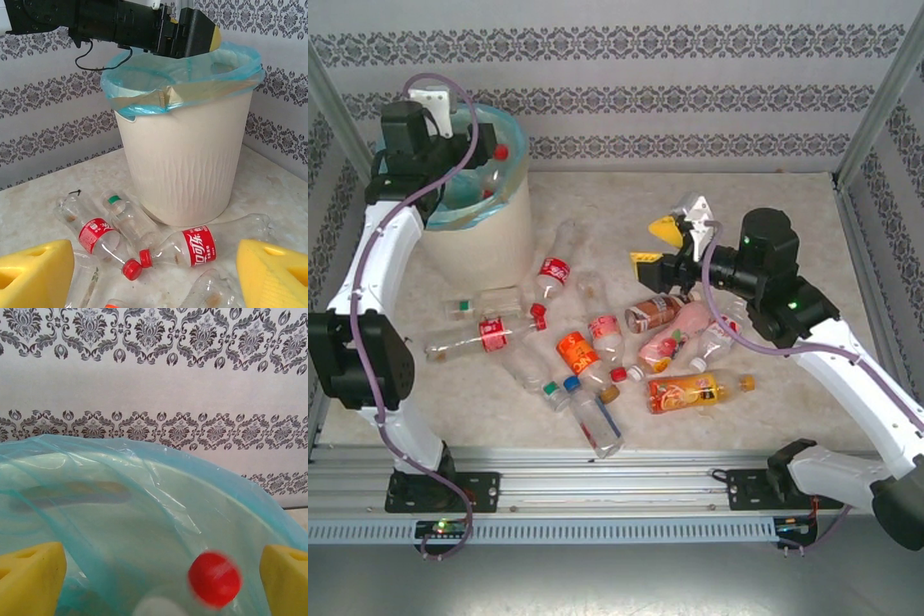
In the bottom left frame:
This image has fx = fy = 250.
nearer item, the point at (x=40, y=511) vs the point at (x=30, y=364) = point at (x=40, y=511)
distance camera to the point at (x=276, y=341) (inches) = 11.5
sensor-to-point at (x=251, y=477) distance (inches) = 18.8
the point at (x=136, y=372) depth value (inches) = 11.5
